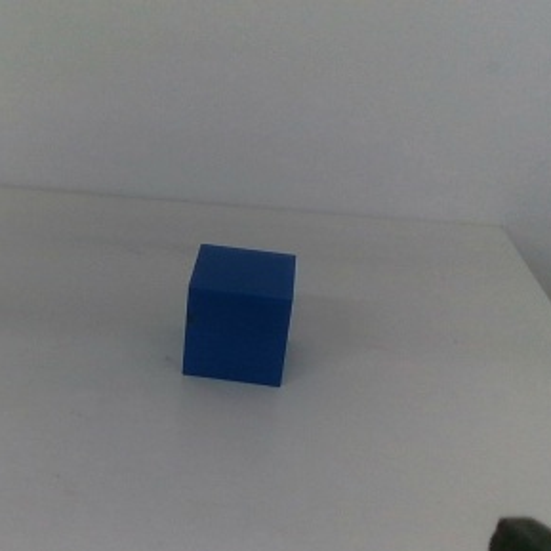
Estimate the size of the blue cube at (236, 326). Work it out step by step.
Actual span ~ 7.0 cm
Edge pixels: (230, 379), (246, 249)
Span in pixels = sqrt((246 - 230)**2 + (379 - 249)**2) = 131 px
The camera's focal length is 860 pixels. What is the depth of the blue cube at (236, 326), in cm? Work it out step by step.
Depth = focal length * actual span / span in pixels = 860 * 7.0 / 131 = 46.0 cm
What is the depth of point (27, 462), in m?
0.374
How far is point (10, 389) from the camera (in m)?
0.420
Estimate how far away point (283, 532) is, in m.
0.344
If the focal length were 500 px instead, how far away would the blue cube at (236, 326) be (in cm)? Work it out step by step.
Depth = focal length * actual span / span in pixels = 500 * 7.0 / 131 = 26.7 cm
